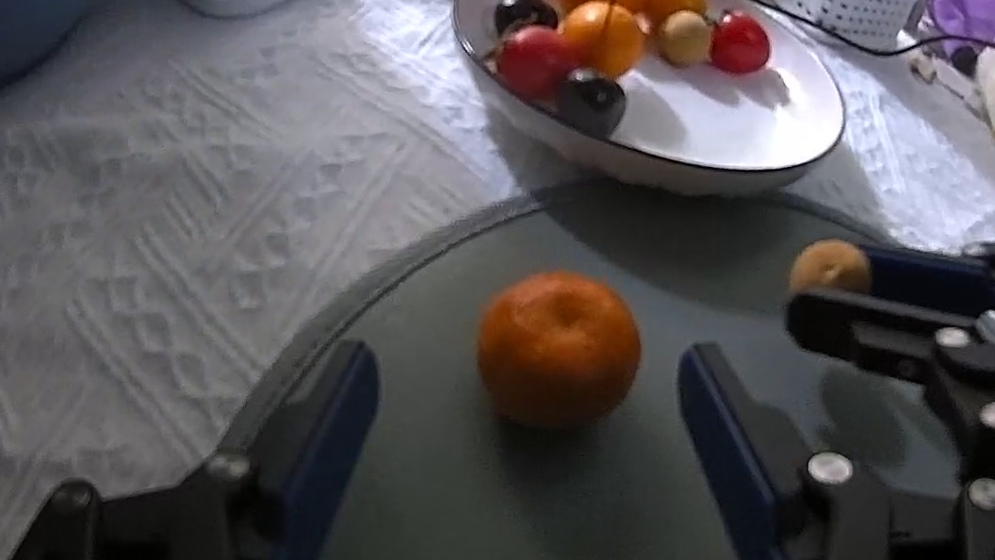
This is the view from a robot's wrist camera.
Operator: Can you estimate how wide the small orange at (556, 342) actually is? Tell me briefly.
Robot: That'd be about 0.037 m.
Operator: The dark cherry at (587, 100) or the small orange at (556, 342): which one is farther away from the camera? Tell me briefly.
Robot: The more distant is the dark cherry.
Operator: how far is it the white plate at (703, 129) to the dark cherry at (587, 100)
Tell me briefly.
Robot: Approximately 0.062 m.
